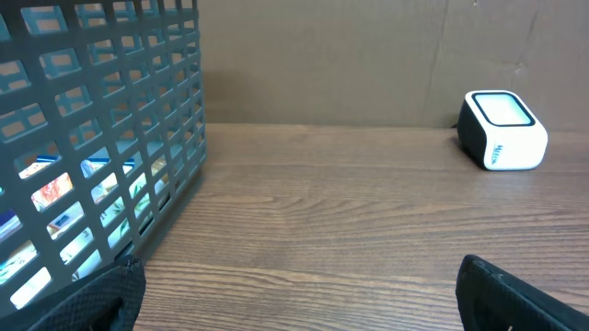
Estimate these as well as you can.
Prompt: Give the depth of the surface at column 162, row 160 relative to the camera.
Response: Approximately 31.2 cm.

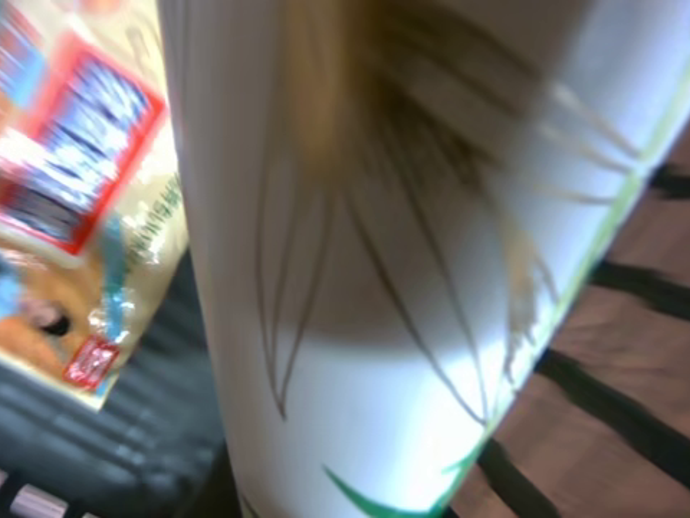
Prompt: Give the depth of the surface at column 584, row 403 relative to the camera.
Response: Approximately 36.9 cm.

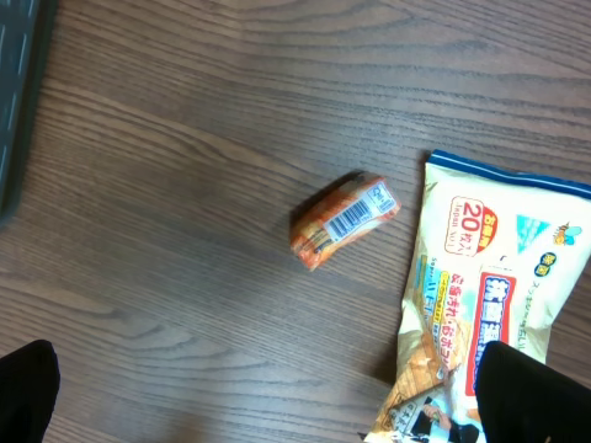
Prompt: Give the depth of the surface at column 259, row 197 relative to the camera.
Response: Approximately 30.6 cm.

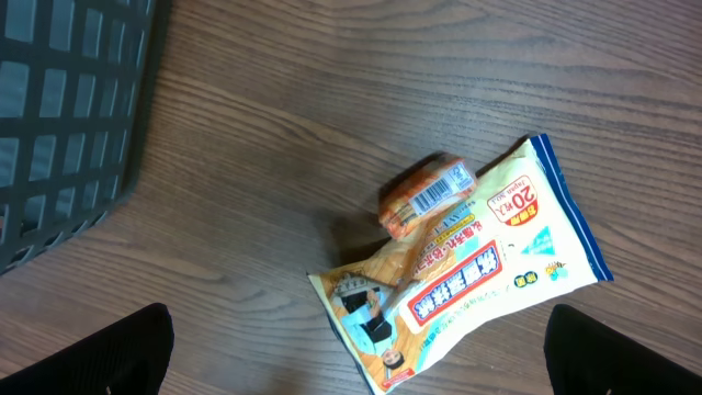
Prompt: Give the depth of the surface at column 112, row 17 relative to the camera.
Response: Approximately 21.3 cm.

